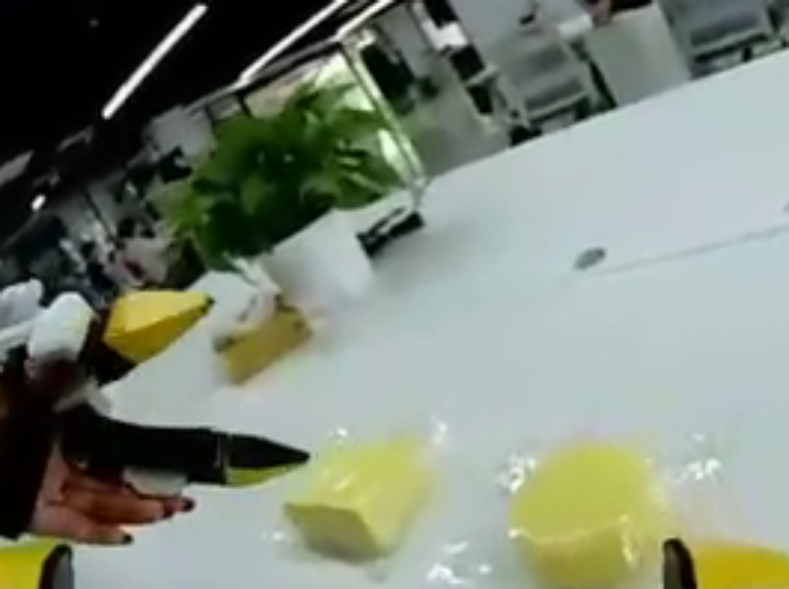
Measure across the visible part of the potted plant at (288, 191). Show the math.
Actual size: about 27.6 cm
Opposite edges: (259, 260), (333, 91)
Apparent size = sqrt((333 - 259)^2 + (260 - 91)^2) = 184 px
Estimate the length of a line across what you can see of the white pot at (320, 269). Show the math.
Actual size: about 13.4 cm
Opposite edges: (284, 294), (359, 244)
Apparent size = sqrt((359 - 284)^2 + (294 - 244)^2) = 90 px
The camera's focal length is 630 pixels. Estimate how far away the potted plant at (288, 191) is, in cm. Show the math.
Depth = focal length * actual size / apparent size = 630 * 27.6 / 184 = 94.5 cm
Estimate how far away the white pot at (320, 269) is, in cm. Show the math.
Depth = focal length * actual size / apparent size = 630 * 13.4 / 90 = 93.8 cm
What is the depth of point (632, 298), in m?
0.49
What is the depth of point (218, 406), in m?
0.84
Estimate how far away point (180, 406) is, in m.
0.94
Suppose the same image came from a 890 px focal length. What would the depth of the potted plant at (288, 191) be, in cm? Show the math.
Depth = focal length * actual size / apparent size = 890 * 27.6 / 184 = 133.5 cm
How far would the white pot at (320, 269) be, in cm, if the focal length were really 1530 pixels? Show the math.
Depth = focal length * actual size / apparent size = 1530 * 13.4 / 90 = 227.8 cm
